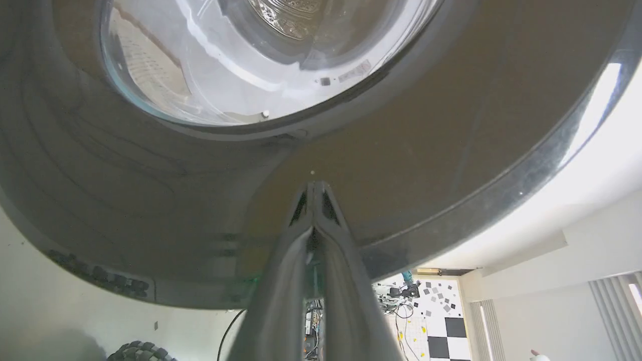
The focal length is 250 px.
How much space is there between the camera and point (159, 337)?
2.173 ft

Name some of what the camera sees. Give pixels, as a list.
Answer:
- glossy dark door [427, 125]

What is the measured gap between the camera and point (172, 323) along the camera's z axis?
713mm

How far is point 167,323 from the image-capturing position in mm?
696
